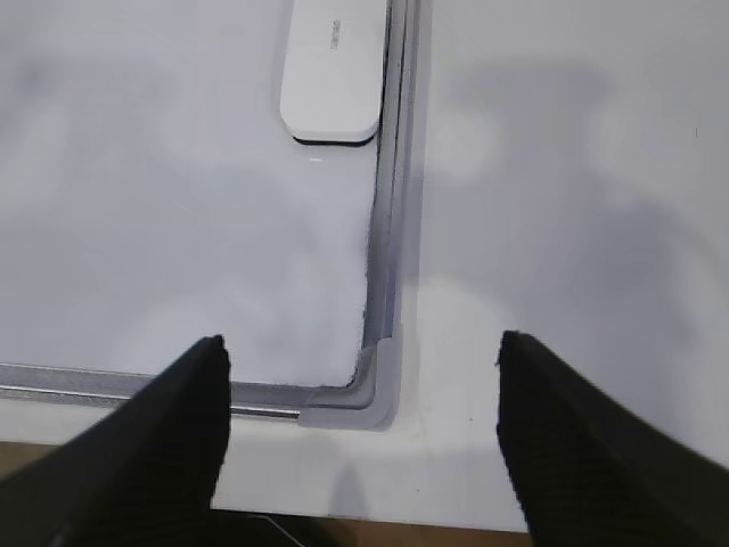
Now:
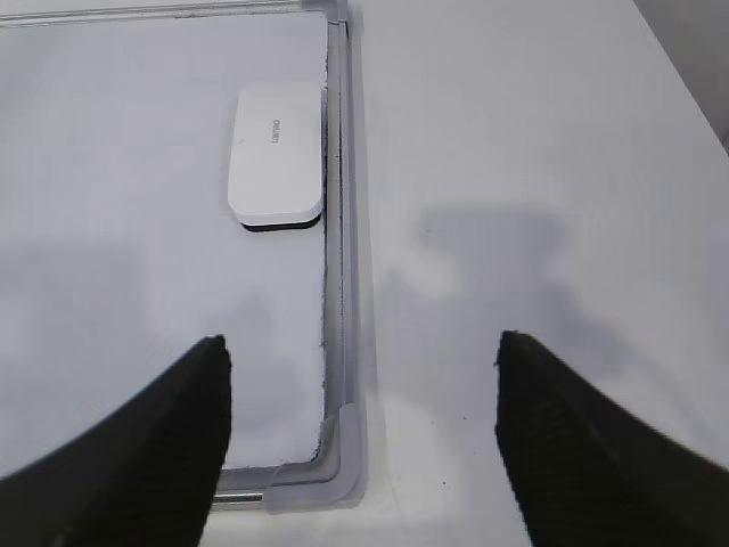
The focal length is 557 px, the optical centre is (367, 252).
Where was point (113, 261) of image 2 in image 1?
[165, 164]
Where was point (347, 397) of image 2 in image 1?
[386, 331]
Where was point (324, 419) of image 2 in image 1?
[361, 349]
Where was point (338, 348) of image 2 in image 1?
[382, 280]
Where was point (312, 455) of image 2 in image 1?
[348, 380]
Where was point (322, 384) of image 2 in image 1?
[363, 314]
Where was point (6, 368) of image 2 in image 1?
[65, 263]
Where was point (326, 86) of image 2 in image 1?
out of view
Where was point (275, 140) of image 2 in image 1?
[333, 46]
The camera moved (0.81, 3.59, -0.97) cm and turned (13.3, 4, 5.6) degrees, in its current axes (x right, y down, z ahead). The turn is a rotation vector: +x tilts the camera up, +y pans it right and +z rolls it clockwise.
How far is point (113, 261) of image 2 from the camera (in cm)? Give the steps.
Match in image 1: (165, 164)
Lens distortion: small
Corrected for the turn = (165, 164) rotated by (-13.3, -4, -5.6) degrees = (119, 316)
Disparity in y = 316 - 261 = 55 px
Pixels from centre = 316 - 252 = 64 px
Depth = (focal length * move down - pixels from centre * move ahead) / disparity = (557 * 3.59 - 64 * (-0.97)) / 55 = (1999.63 - (-62.08)) / 55 = 2061.71 / 55 = 37.5 cm
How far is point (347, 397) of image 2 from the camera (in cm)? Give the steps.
Match in image 1: (386, 331)
Lens distortion: small
Corrected for the turn = (386, 331) rotated by (-13.3, -4, -5.6) degrees = (362, 469)
Disparity in y = 469 - 397 = 72 px
Pixels from centre = 469 - 252 = 217 px
Depth = (focal length * move down - pixels from centre * move ahead) / disparity = (557 * 3.59 - 217 * (-0.97)) / 72 = (1999.63 - (-210.49)) / 72 = 2210.12 / 72 = 30.7 cm
